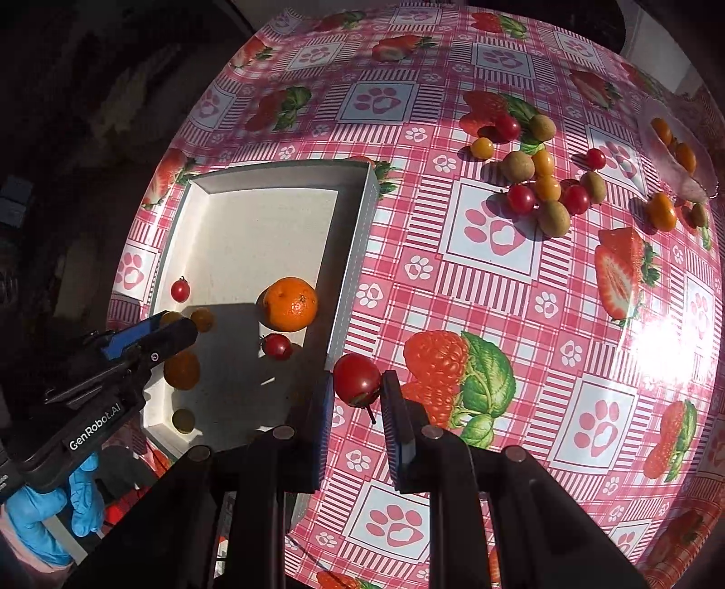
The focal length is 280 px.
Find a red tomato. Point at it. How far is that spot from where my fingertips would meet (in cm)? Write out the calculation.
Where the fingertips would meet: at (358, 386), depth ≈ 12.9 cm
Red tomato: at (357, 378), depth ≈ 11.4 cm
Forward = object depth - fingertip depth = 11.4 - 12.9 = -1.5 cm
Right of the fingertips ≈ 0.0 cm
Down from the fingertips ≈ -0.8 cm
Total distance = sqrt(forward^2 + right^2 + down^2) = sqrt((-1.5)^2 + 0.0^2 + (-0.8)^2) = 1.7 cm
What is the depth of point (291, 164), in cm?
20.6
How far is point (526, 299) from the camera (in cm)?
17.1
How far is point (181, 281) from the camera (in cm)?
24.9
